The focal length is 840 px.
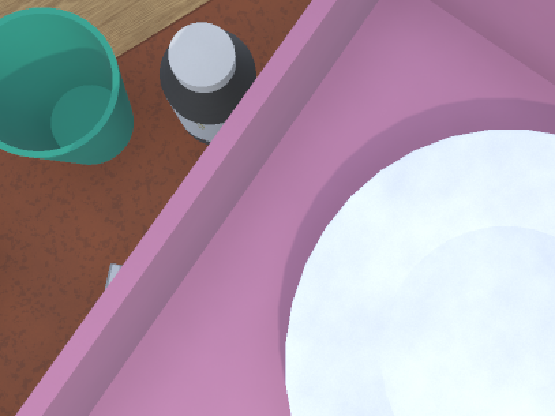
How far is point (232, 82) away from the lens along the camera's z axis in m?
0.40

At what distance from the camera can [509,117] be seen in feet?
1.64

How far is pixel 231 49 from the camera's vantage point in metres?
0.38

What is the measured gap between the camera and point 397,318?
0.48 m

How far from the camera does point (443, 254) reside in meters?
0.49

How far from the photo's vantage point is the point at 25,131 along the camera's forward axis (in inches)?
17.68
